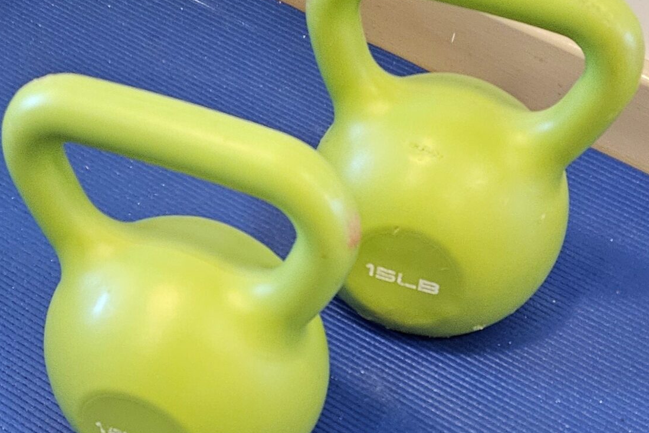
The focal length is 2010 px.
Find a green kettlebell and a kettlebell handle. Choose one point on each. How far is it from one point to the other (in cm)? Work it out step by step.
Green kettlebell: pixel (181, 288), depth: about 99.0 cm
Kettlebell handle: pixel (179, 152), depth: about 93.3 cm
Offset in the image plane: about 5.8 cm
Depth offset = 99.0 - 93.3 = 5.7 cm
Straight-line distance = sqrt(offset in the image plane^2 + depth offset^2) = sqrt(5.8^2 + 5.7^2) = 8.1 cm
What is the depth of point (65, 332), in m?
1.024
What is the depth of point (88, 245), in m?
1.013
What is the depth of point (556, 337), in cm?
117.6
